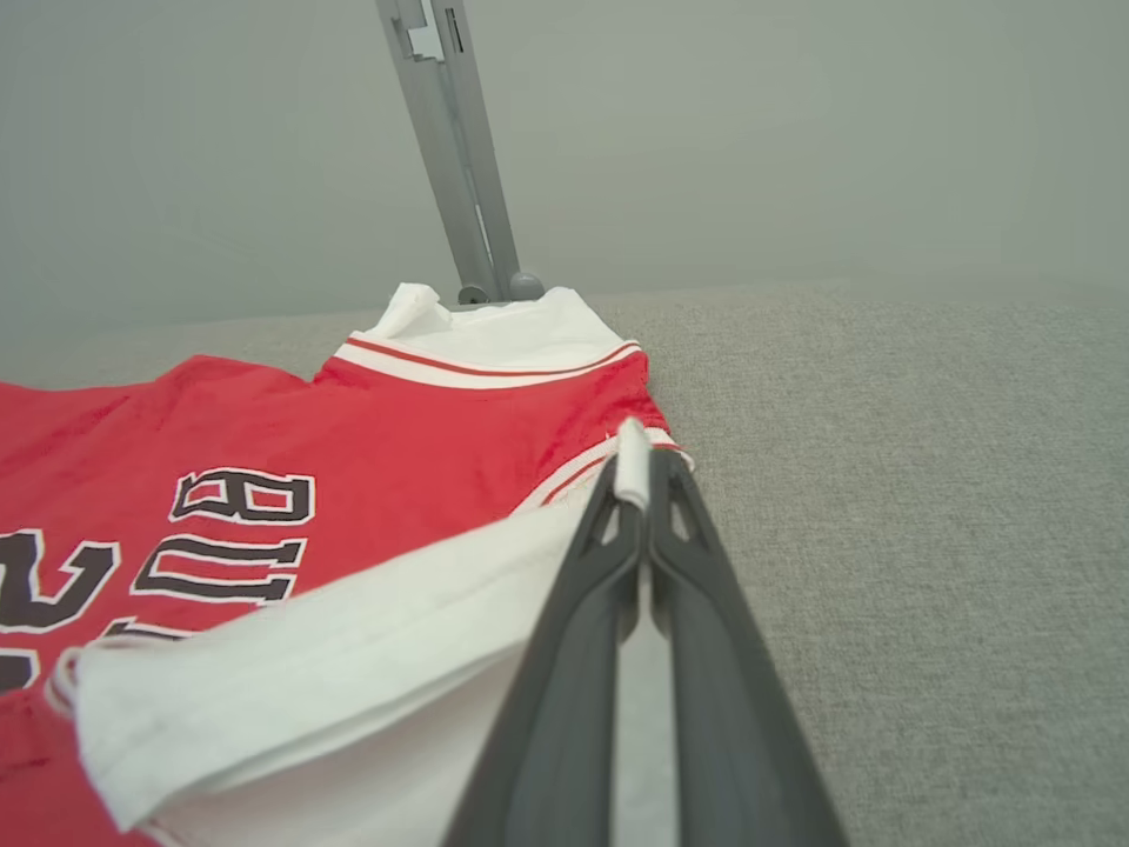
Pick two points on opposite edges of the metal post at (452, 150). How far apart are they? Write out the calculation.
Actual span ~ 7.0 cm
Endpoints: (422, 159), (492, 139)
Span in the image = sqrt((492 - 422)**2 + (159 - 139)**2) = 73 px
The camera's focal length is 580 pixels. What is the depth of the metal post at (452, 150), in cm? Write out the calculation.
Distance from the camera = focal length * actual span / span in the image = 580 * 7.0 / 73 = 55.6 cm
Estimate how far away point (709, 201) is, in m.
0.572
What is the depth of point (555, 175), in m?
0.561
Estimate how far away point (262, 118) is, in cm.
52.5
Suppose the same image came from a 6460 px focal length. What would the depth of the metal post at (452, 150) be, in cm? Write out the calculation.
Distance from the camera = focal length * actual span / span in the image = 6460 * 7.0 / 73 = 619.5 cm
